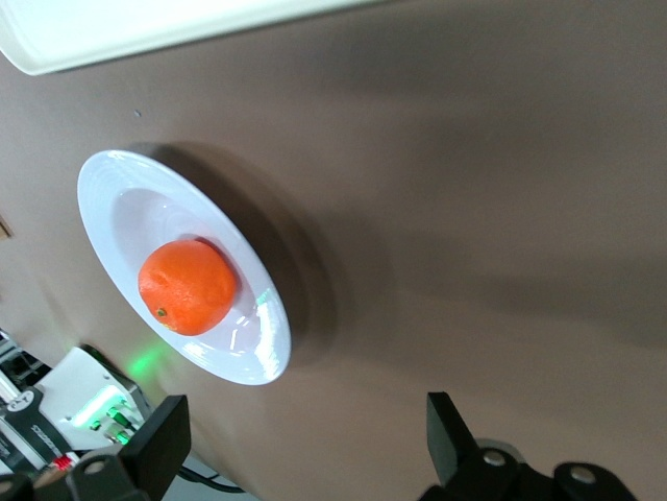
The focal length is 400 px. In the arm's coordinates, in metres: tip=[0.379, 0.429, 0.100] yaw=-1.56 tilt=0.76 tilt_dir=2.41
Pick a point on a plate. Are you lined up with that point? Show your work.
Plate: at (138, 206)
Where the gripper would land if it went straight down: (408, 265)
Offset right in the image ≈ -0.220 m
Offset up in the image ≈ -0.016 m (as if seen from straight overhead; perspective puts the point's pixel above the landing spot)
Image right, in the arm's axes = (cos(yaw), sin(yaw)) = (cos(-1.56), sin(-1.56)) = (0.011, -1.000)
Image up, in the arm's axes = (-sin(yaw), cos(yaw)) = (1.000, 0.011)
Move = offset right * image right + offset up * image up = -0.220 * (0.011, -1.000) + (-0.016) * (1.000, 0.011) = (-0.018, 0.220) m
Target = tip + move = (0.379, 0.429) + (-0.018, 0.220) = (0.361, 0.649) m
Length of the move = sqrt((-0.018)^2 + 0.220^2) = 0.221 m
Lined up (within 0.02 m)? 0.221 >= 0.02, so no
